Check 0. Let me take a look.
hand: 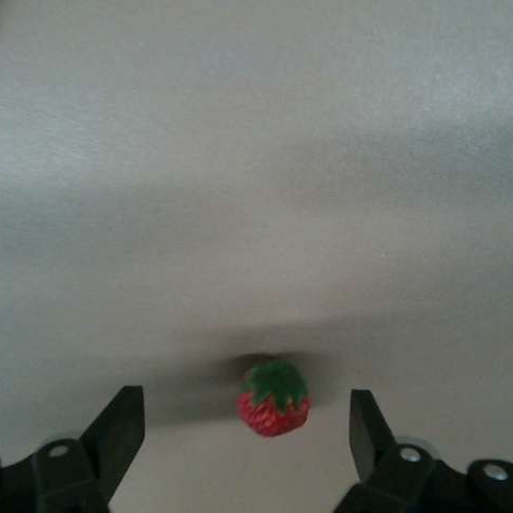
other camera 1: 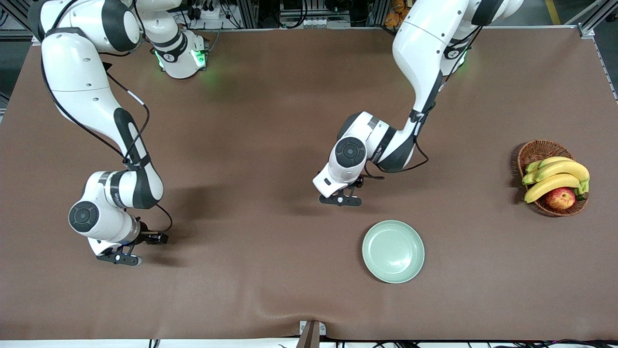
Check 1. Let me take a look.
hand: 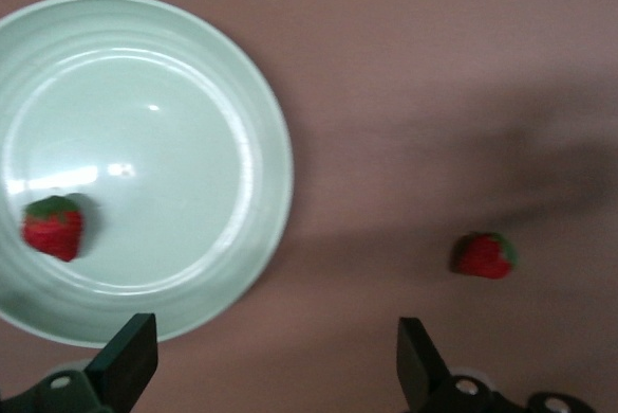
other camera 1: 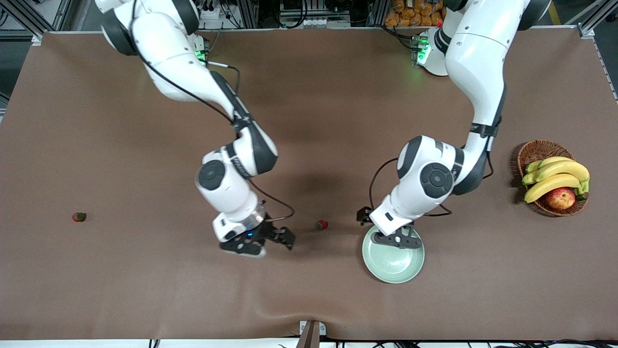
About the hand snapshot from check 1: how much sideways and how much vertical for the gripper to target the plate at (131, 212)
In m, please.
left 0.096, up 0.037
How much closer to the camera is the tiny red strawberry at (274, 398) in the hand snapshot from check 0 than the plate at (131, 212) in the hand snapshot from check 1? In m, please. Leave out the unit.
0.079
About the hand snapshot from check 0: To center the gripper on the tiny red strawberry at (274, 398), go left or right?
right
